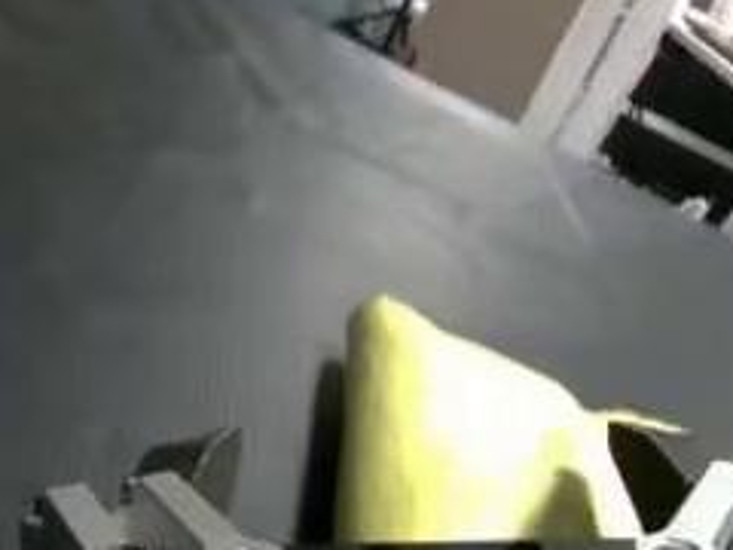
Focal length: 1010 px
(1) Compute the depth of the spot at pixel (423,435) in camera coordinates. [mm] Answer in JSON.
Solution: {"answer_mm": 231}
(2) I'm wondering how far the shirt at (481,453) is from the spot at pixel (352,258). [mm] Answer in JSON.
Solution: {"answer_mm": 128}
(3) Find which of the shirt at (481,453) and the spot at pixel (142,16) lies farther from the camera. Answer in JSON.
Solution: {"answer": "spot at pixel (142,16)"}
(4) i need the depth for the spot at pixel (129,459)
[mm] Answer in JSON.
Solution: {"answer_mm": 219}
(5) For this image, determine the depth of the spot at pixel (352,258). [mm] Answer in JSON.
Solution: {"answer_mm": 348}
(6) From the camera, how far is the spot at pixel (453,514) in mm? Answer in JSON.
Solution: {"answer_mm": 218}
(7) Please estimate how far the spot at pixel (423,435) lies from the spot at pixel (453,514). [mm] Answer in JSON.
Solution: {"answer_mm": 21}
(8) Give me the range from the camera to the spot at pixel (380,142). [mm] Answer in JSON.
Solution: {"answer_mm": 460}
